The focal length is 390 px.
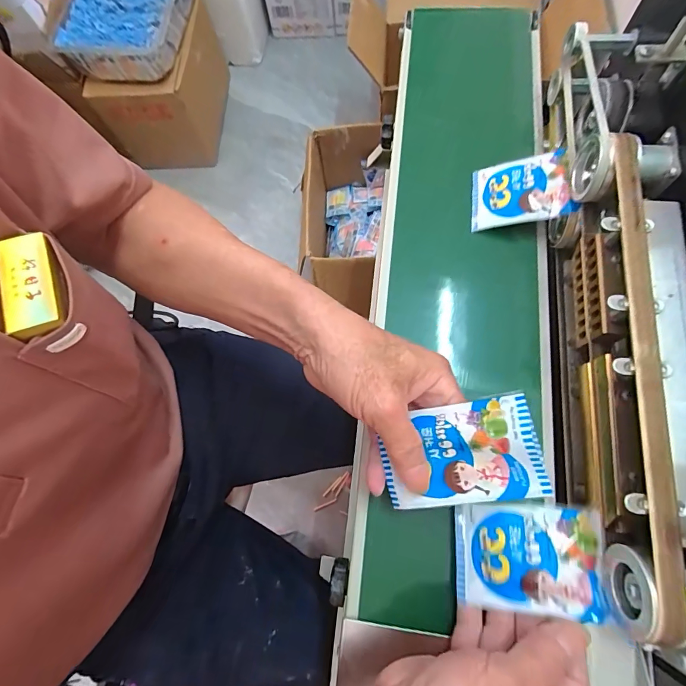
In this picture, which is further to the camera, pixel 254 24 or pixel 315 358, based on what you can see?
pixel 254 24

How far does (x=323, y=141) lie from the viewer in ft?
3.110

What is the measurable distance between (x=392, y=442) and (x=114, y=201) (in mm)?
254

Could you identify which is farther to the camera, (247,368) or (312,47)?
(312,47)

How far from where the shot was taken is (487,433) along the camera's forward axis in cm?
23.9

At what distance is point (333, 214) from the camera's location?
107.9cm

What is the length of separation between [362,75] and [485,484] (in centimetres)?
150.5

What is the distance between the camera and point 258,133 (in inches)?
50.94

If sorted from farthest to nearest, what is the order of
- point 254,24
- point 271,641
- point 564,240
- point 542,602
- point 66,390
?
point 254,24
point 271,641
point 564,240
point 542,602
point 66,390

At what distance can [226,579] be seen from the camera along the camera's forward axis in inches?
16.82

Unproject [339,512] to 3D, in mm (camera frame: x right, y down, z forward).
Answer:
(-9, 403, 932)

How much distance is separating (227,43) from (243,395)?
135.8 centimetres

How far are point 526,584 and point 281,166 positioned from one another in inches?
49.27

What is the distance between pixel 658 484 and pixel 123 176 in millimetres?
397

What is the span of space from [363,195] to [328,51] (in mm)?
712

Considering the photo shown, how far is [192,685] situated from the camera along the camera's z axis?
1.257 ft

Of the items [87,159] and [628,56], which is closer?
[87,159]

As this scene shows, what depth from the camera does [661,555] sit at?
22.0 cm

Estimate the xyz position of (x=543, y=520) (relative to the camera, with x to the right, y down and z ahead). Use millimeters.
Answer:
(140, 124, 273)

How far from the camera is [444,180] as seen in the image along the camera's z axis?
2.130 ft

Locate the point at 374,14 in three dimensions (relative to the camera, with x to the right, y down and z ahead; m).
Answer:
(0.079, -0.836, 0.995)

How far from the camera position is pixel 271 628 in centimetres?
41.5

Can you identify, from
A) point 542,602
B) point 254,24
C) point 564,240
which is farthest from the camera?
point 254,24
